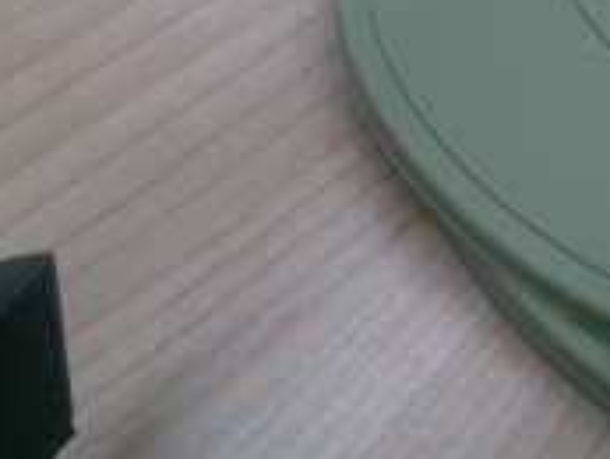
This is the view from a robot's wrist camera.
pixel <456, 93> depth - 4.2 in
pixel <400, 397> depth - 4.4 in
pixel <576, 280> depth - 3.6 in
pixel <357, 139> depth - 5.4 in
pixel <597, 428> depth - 4.2 in
